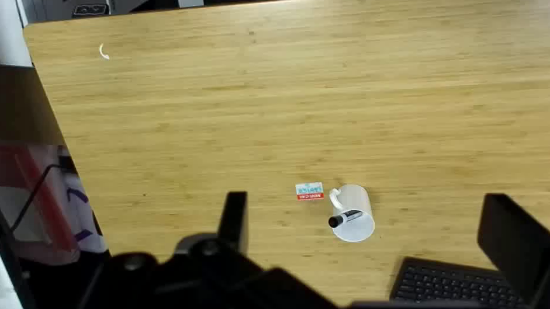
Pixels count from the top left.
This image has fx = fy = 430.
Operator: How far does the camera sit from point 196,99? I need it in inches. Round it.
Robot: It's roughly 30 in from the lens.
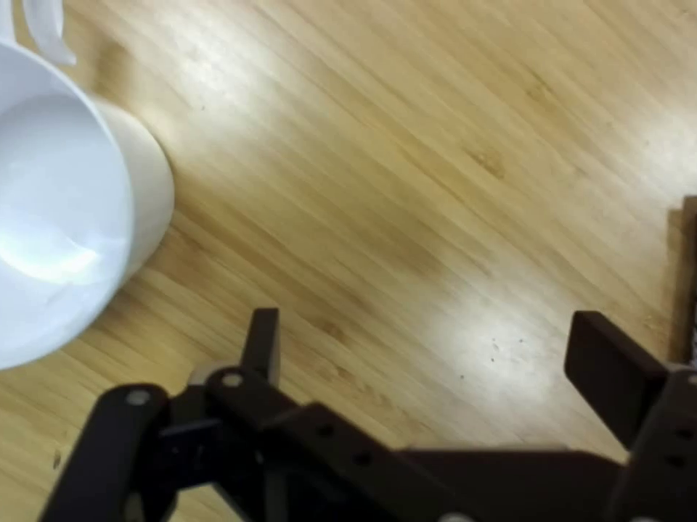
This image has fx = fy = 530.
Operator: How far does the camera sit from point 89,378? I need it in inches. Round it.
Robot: It's roughly 8 in from the lens.
